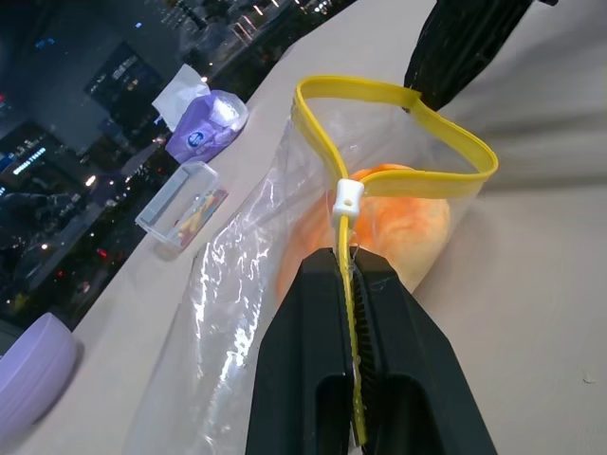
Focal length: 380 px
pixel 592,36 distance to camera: 19.5 centimetres
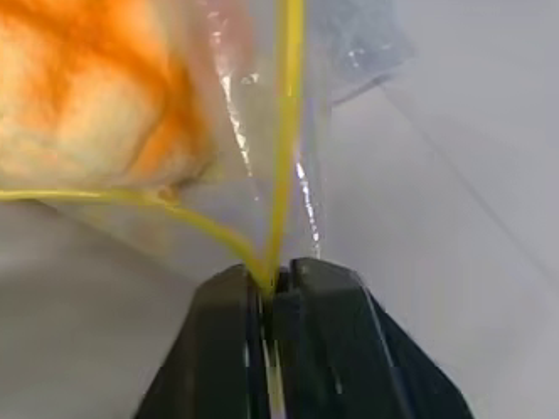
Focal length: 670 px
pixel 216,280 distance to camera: 9.5 centimetres
